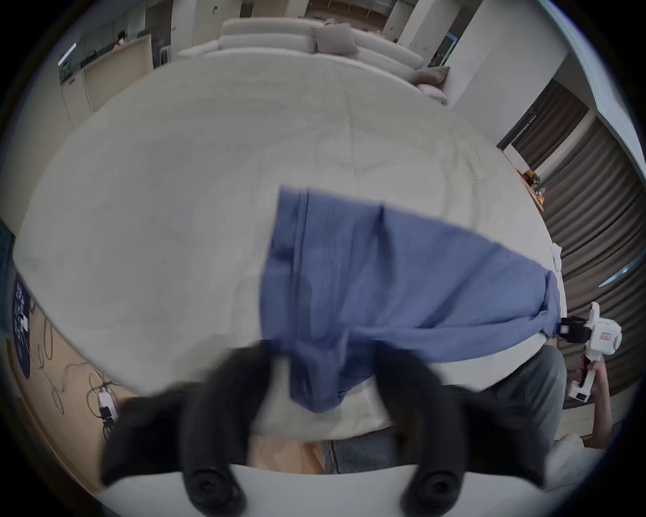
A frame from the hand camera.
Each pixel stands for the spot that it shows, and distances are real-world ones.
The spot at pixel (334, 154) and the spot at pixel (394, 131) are 16.3 centimeters apart.
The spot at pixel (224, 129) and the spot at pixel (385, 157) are 20.3 centimeters apart.
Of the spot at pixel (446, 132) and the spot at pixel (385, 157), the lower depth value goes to the spot at pixel (385, 157).
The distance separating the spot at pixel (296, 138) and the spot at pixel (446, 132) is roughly 46.7 centimeters.
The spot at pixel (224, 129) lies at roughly 17.3 centimeters from the camera.
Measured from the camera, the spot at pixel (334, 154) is 19.3 centimeters away.
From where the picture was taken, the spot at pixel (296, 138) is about 19.0 centimeters away.
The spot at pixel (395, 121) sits 28.7 centimeters from the camera.
